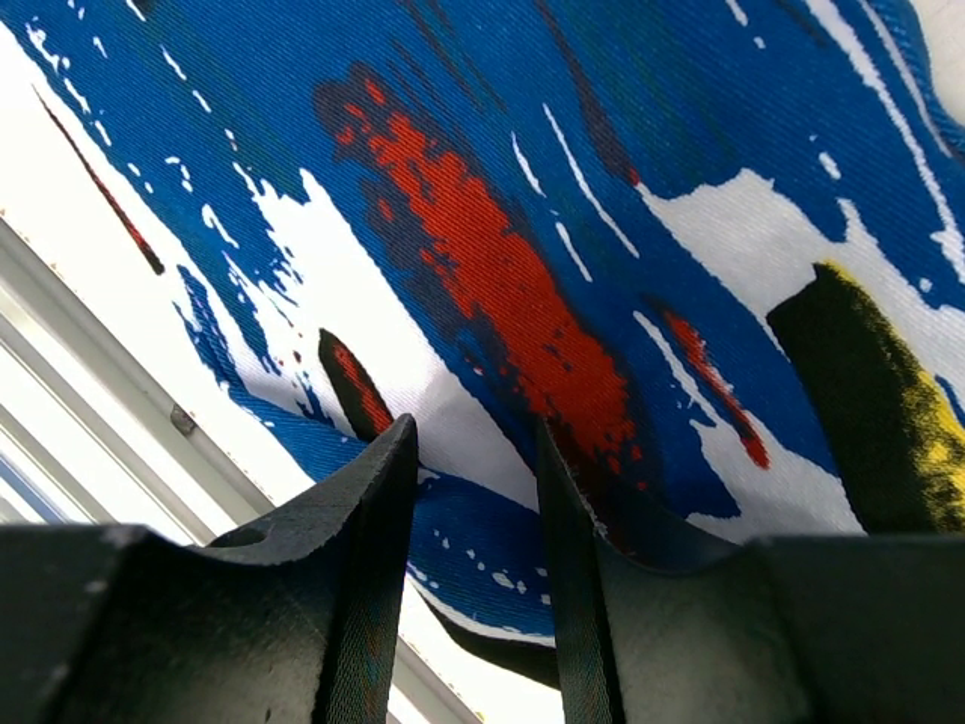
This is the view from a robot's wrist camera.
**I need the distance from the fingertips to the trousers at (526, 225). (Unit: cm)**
5.3 centimetres.

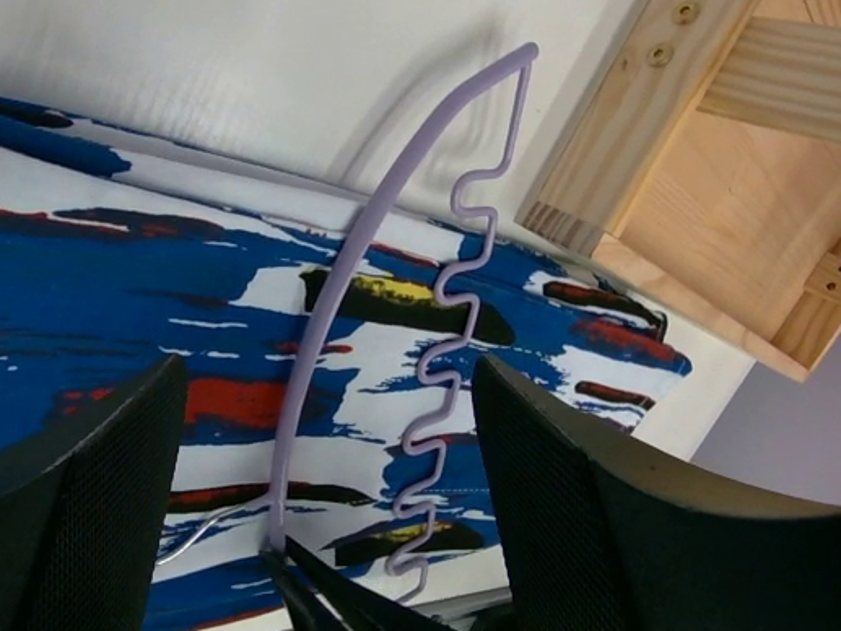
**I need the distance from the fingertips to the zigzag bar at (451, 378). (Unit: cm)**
21.5 centimetres.

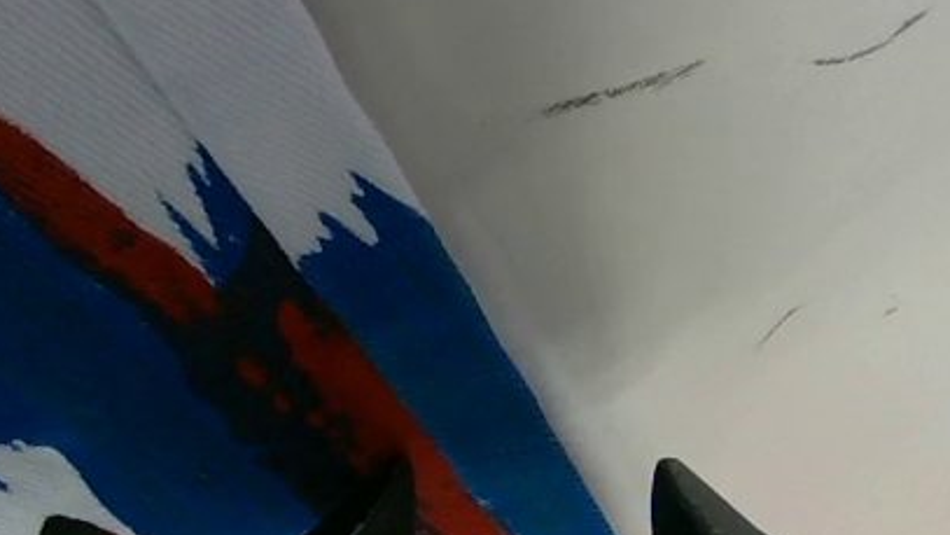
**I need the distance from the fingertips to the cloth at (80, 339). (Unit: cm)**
7.0 centimetres.

